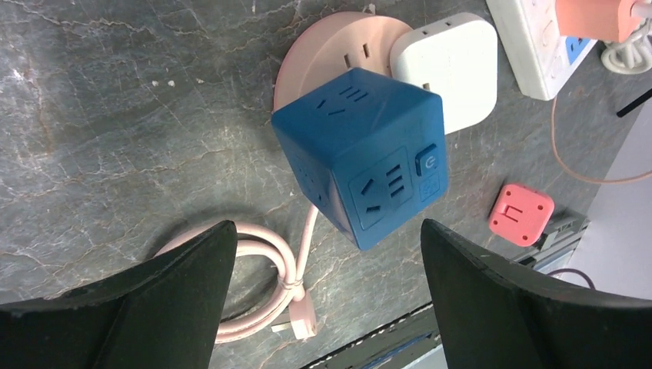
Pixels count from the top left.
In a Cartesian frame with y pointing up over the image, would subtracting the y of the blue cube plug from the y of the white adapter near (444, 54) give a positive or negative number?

positive

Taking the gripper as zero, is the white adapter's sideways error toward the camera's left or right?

right

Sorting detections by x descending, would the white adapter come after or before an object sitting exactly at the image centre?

before

